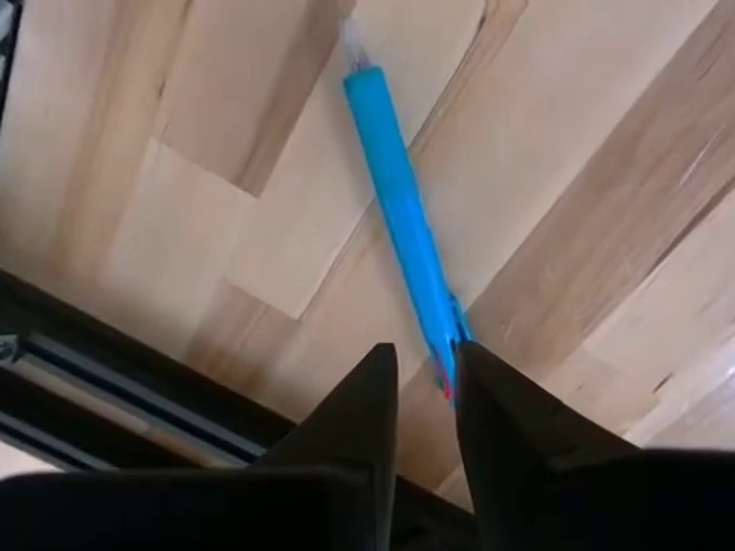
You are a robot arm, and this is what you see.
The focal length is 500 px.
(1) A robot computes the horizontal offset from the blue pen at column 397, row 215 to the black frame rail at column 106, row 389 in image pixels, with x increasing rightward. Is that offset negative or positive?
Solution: Negative
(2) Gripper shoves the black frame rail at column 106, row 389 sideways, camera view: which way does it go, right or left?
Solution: Left
